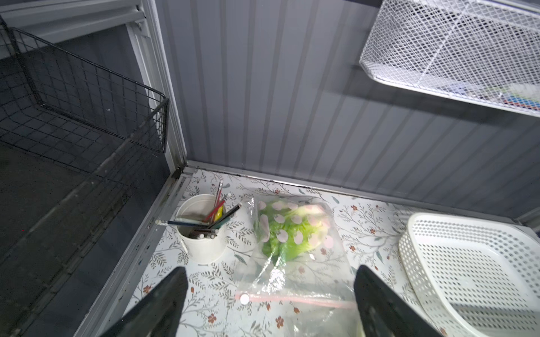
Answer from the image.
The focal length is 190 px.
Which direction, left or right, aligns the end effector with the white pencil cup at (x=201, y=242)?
left
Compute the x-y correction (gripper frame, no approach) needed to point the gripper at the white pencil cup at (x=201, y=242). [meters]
0.123 left, then 0.177 down
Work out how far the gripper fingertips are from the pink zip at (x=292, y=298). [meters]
0.344
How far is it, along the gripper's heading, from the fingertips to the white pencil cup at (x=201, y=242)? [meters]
0.185
